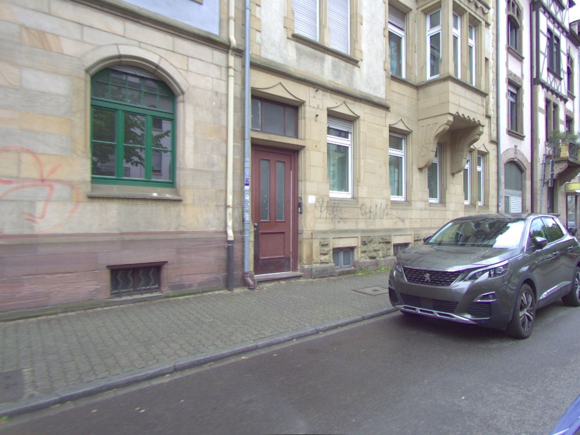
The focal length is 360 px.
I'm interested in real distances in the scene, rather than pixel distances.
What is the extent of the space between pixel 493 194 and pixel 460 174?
2657 millimetres

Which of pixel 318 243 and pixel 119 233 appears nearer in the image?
pixel 119 233

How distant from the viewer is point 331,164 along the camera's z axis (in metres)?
9.57

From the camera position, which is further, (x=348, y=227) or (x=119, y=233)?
(x=348, y=227)

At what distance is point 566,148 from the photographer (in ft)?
53.9

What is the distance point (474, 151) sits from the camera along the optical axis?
13.3m

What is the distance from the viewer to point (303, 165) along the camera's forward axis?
27.1 ft

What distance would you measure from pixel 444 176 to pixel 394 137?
2352 mm

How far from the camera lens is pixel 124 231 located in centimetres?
592

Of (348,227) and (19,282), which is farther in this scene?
(348,227)

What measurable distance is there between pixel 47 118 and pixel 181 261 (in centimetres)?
286

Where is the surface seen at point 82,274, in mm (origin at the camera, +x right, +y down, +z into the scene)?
(-3080, 816, 5513)

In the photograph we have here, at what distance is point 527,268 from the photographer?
4.57 m

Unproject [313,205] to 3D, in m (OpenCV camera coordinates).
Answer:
(0.54, -0.27, 8.32)

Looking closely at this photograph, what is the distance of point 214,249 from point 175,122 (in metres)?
2.34

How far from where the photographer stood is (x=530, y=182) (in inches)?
648

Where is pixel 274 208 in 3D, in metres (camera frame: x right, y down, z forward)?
(-0.32, -0.18, 7.97)

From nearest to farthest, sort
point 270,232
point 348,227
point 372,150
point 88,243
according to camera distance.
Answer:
point 88,243, point 270,232, point 348,227, point 372,150

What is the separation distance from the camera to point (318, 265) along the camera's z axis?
832 centimetres

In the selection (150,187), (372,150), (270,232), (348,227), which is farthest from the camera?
(372,150)

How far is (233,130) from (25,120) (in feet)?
10.6

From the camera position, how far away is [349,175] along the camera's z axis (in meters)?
9.45

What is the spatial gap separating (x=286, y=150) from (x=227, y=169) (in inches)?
69.2
